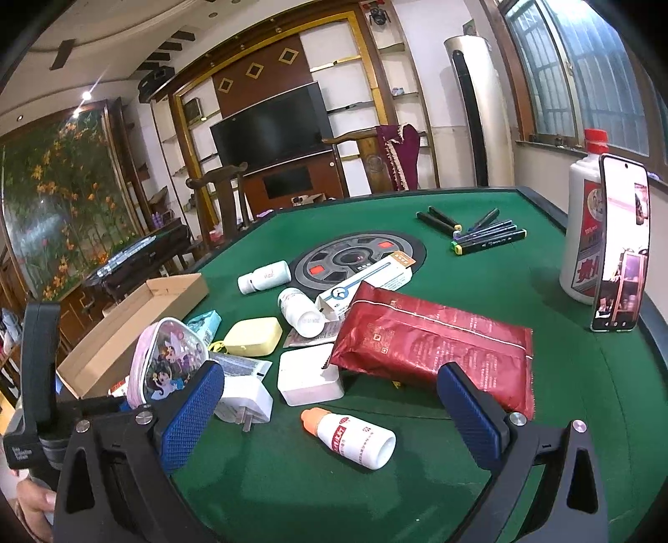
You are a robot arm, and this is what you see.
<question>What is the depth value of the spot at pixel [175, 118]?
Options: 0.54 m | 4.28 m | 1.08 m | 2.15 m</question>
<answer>2.15 m</answer>
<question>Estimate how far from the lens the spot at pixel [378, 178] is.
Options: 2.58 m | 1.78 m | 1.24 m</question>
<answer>1.24 m</answer>
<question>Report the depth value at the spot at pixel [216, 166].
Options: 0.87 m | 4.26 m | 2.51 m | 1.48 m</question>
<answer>2.51 m</answer>
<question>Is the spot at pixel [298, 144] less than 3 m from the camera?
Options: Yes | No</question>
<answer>Yes</answer>
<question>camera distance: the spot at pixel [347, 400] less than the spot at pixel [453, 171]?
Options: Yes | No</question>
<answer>Yes</answer>
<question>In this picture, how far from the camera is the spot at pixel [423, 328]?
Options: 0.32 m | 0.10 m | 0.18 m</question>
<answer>0.18 m</answer>
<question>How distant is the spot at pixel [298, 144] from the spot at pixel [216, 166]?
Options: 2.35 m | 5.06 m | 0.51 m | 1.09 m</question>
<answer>1.09 m</answer>
